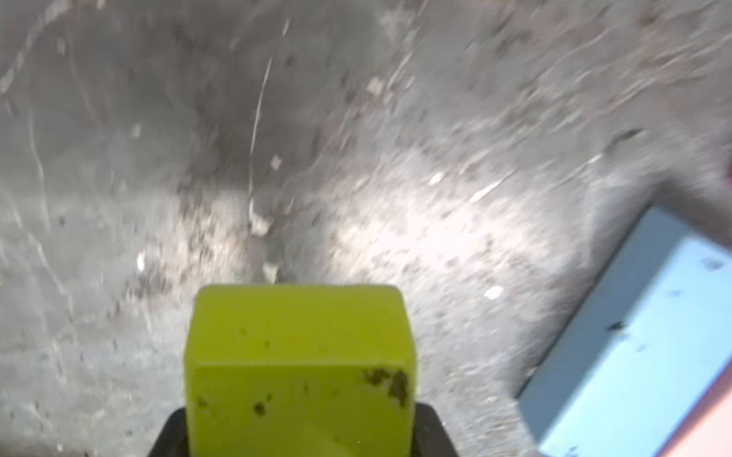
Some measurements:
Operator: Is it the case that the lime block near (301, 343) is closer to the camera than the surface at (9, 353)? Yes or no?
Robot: Yes
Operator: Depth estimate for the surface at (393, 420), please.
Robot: 8.3 centimeters
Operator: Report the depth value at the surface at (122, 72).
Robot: 11.5 centimeters
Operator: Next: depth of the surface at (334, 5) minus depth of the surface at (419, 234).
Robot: -2.7 centimeters
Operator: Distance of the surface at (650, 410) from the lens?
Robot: 15.7 centimeters
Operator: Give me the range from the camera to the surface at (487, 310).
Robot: 15.6 centimeters
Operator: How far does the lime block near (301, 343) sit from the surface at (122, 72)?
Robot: 7.1 centimeters
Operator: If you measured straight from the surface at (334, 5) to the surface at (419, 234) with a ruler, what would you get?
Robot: 5.5 centimeters
